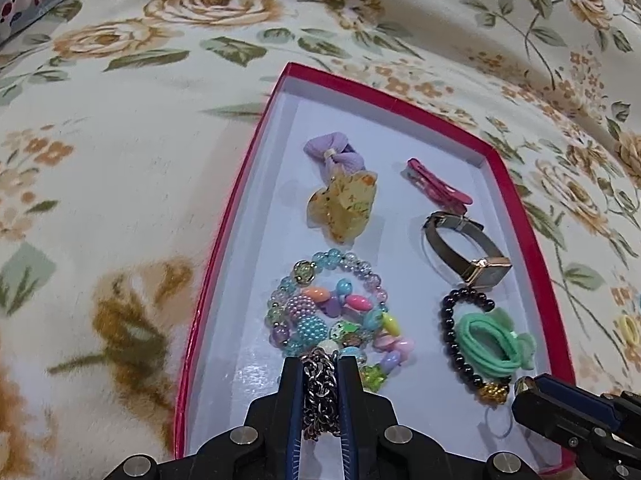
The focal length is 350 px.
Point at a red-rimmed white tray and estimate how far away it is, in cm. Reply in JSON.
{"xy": [233, 365], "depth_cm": 14.5}
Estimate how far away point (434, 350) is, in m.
0.184
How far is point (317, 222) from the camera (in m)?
0.203
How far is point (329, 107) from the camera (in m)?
0.276
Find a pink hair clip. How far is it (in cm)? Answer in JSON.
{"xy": [449, 198], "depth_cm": 24.7}
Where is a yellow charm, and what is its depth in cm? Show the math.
Pixel: (341, 206)
Endpoints: (328, 184), (368, 218)
Apparent span = sqrt((368 - 328)^2 + (218 - 184)^2) = 52 px
Physical span ≈ 2.9 cm
Depth = focal length * physical span / apparent span = 350 * 2.9 / 52 = 19.5 cm
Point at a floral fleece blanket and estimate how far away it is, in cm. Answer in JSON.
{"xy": [30, 275], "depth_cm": 14.9}
